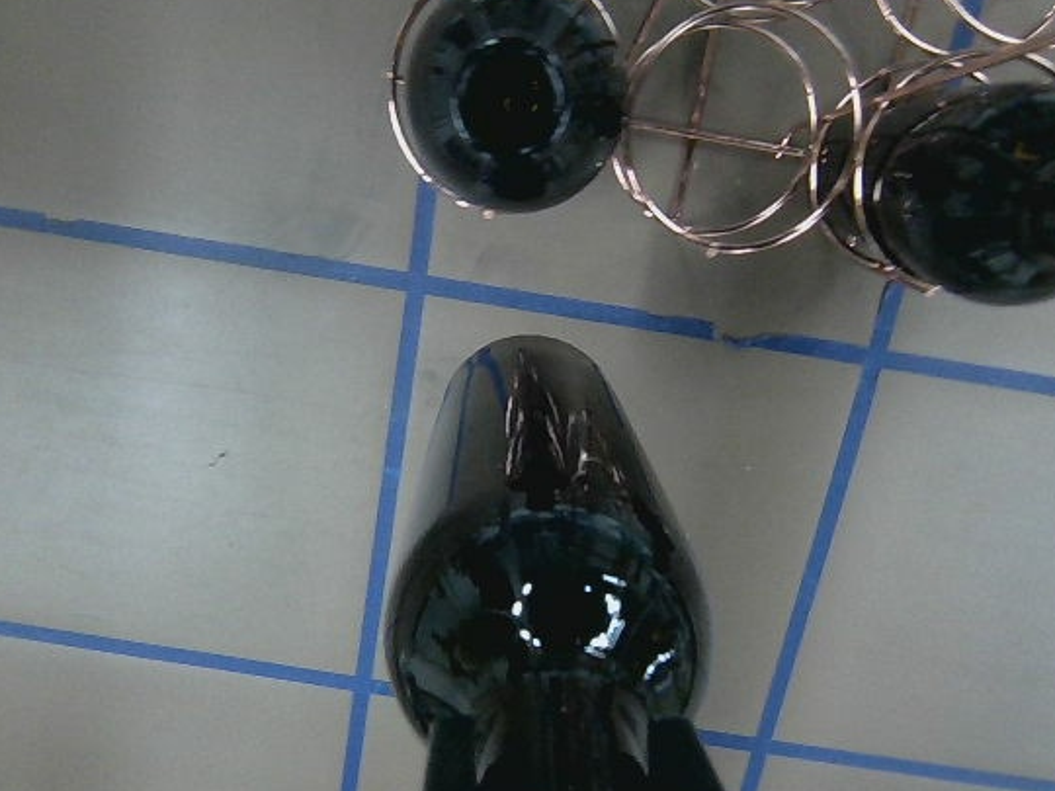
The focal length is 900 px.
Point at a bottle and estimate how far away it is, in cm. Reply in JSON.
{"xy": [514, 79], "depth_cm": 19.1}
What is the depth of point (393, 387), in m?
0.48
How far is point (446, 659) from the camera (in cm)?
20.2
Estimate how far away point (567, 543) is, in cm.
20.0
